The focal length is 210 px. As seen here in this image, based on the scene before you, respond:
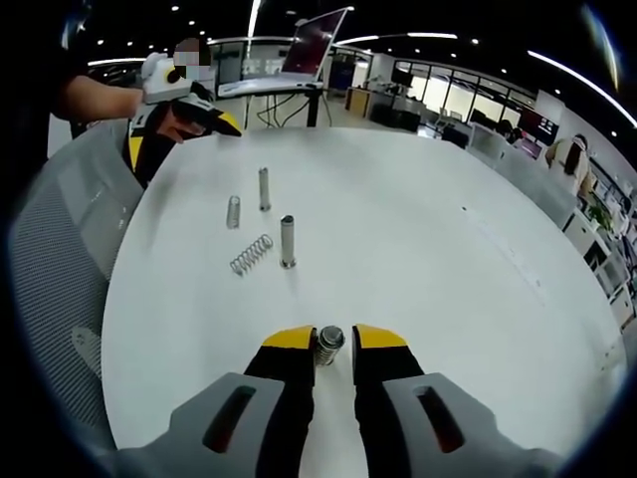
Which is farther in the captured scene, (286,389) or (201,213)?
(201,213)

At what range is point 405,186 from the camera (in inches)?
15.16

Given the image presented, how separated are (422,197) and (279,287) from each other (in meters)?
0.306

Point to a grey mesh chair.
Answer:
(70, 289)

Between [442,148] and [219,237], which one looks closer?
[219,237]

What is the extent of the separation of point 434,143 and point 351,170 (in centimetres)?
62.7

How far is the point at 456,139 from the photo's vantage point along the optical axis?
3500 millimetres

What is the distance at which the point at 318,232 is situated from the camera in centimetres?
25.4

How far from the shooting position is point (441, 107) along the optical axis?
434.3 cm

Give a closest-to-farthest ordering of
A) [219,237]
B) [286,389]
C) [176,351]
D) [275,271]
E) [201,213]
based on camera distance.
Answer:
1. [286,389]
2. [176,351]
3. [275,271]
4. [219,237]
5. [201,213]

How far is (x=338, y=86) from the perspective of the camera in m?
4.909

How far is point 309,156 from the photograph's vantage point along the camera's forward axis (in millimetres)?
429

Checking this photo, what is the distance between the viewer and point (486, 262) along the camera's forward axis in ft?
0.828

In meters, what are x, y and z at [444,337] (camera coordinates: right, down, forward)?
(0.114, 0.101, 0.165)

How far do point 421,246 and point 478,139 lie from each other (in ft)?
8.122

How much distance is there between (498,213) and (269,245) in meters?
0.513

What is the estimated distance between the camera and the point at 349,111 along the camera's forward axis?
15.022ft

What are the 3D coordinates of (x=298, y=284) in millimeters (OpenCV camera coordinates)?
(-28, 48, 196)
